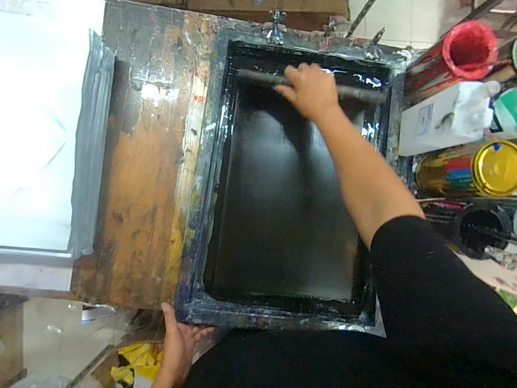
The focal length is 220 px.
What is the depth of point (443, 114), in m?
0.41
